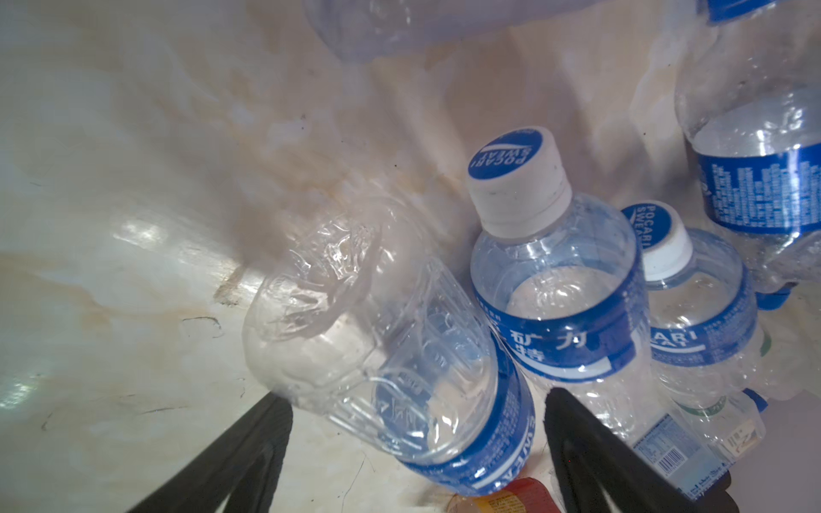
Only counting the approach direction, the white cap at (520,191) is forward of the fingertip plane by 0.023 metres.
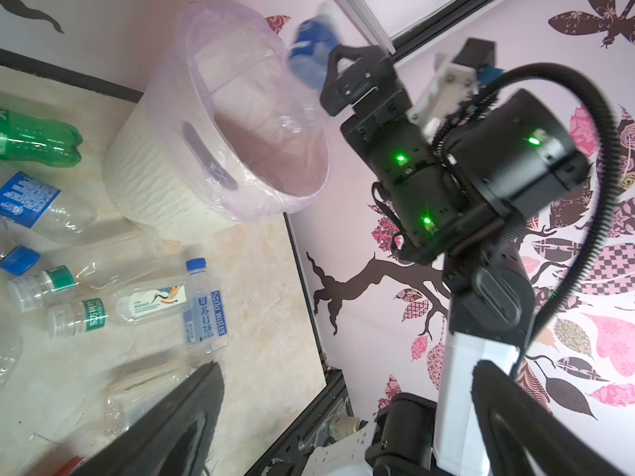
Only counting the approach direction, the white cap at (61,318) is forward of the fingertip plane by 0.191 metres.
